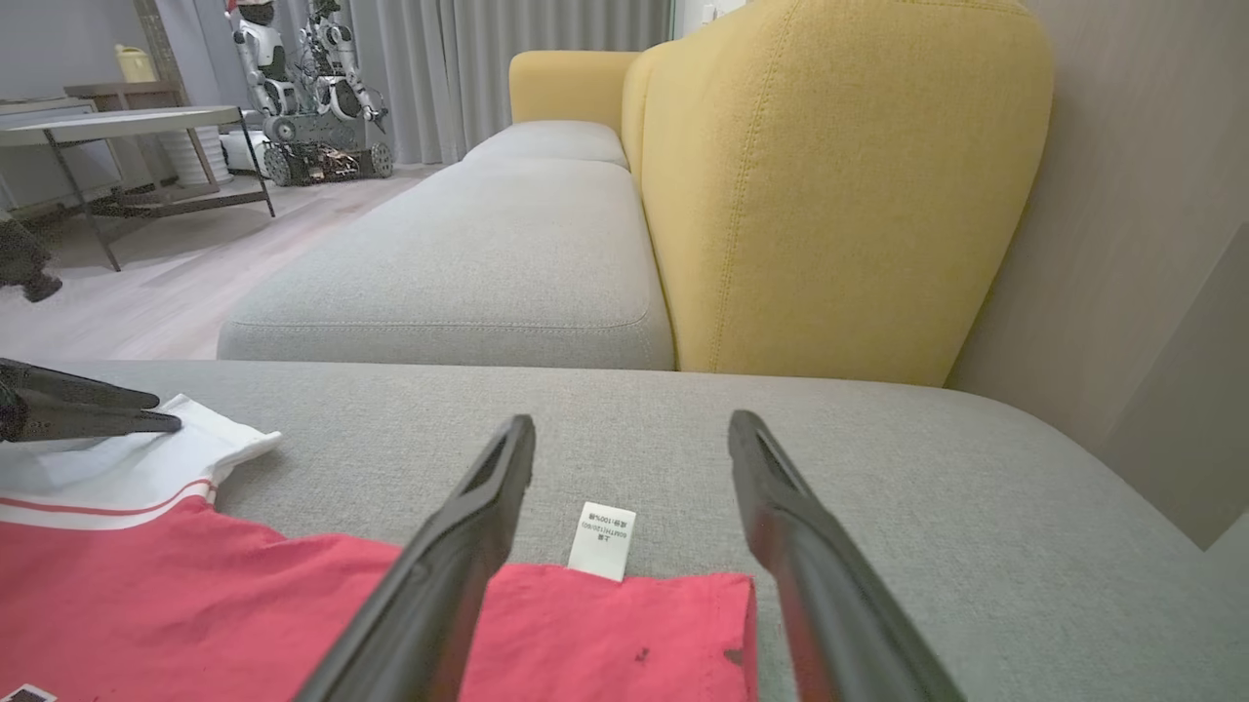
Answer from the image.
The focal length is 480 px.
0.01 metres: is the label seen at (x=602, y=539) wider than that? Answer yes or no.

yes

